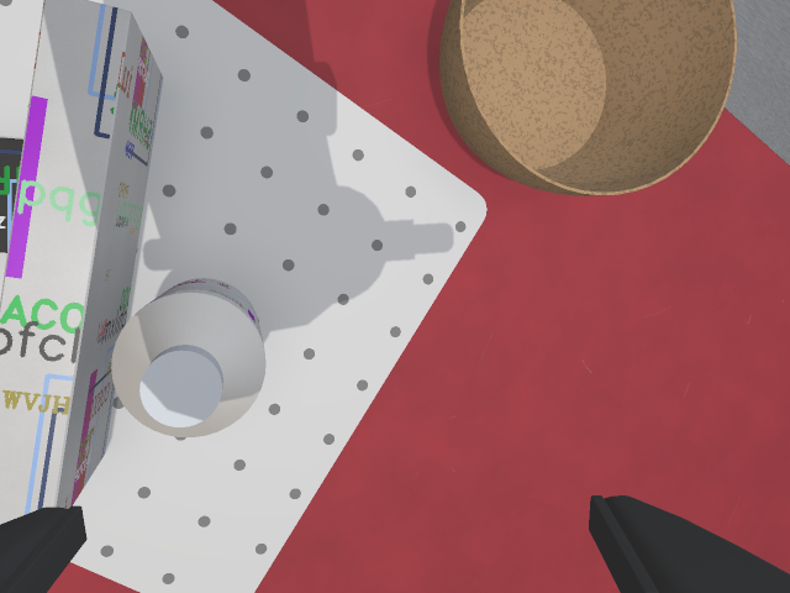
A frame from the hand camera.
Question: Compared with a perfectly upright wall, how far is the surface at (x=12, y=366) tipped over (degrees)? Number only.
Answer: 90

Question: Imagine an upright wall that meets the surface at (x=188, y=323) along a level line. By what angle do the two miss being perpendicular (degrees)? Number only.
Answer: 55

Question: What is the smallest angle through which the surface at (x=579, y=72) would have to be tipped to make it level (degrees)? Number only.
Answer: 0

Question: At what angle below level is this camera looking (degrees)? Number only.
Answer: 75

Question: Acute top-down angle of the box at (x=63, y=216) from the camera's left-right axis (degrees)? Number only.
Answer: 80

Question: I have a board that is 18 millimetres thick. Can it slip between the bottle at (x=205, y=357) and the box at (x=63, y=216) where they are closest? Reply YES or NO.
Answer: NO.

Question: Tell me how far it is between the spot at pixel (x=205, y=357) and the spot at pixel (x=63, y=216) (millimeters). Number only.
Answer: 87

